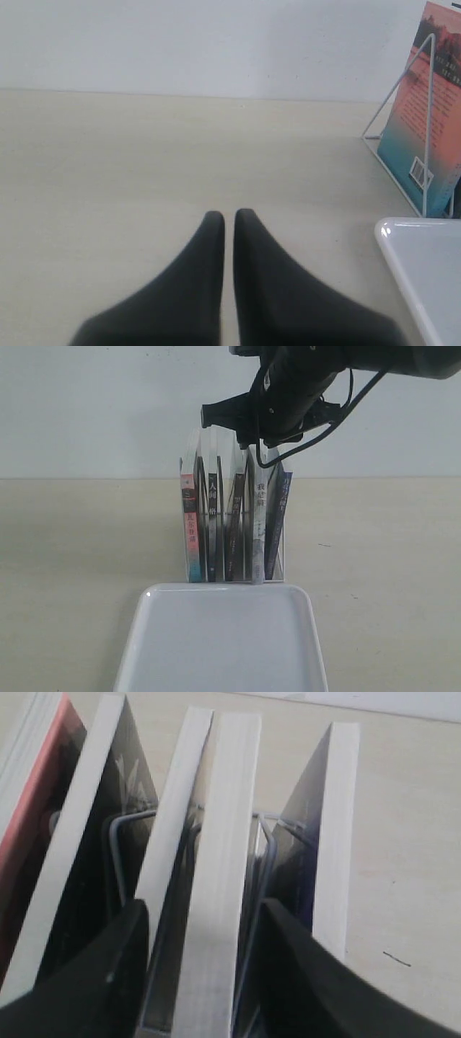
In the wrist cam view, is the grey-white-spined book at pixel (x=221, y=803) up or down from where the gripper points, and by how much? Give it in mm. Reply in plain English.
I'd say 23 mm up.
How far forward until the jaws are level with the grey-white-spined book at pixel (x=221, y=803)? Give it in mm. Reply in plain English.
Something like 46 mm.
The grey-white-spined book at pixel (x=221, y=803) sideways from the fingers: how far? Give it in mm. Reply in plain English.
It's 7 mm to the right.
